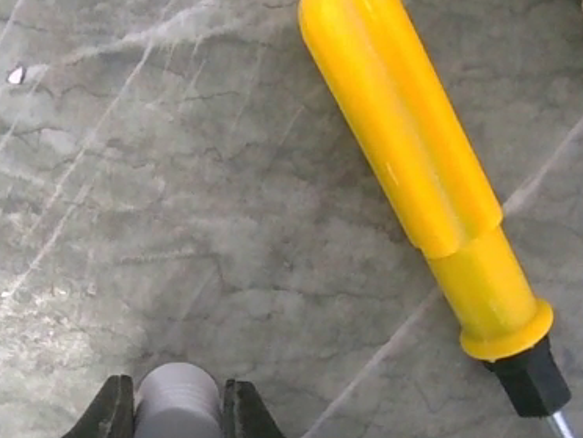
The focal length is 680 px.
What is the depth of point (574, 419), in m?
0.162
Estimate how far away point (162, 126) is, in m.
0.140
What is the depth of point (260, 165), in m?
0.142
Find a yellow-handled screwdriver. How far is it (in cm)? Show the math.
Location: (356, 27)
Edges: (421, 251), (500, 212)
Size in the image = √((500 − 421)² + (251 − 212)²) = 88 px
Physical size ≈ 1.6 cm
Distance from the camera = focal length × physical size ÷ size in the image = 680 × 1.6 ÷ 88 = 12.4 cm
